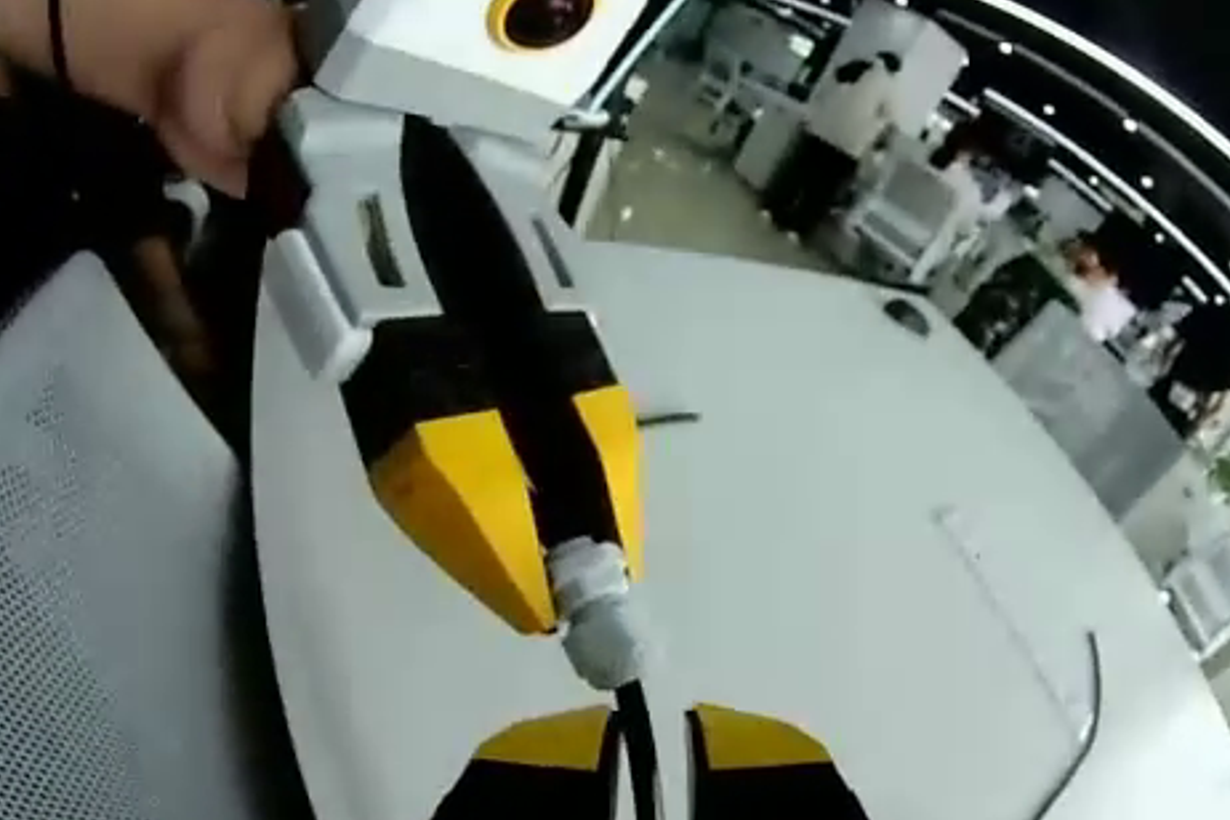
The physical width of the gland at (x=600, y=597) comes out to 1.4 cm.
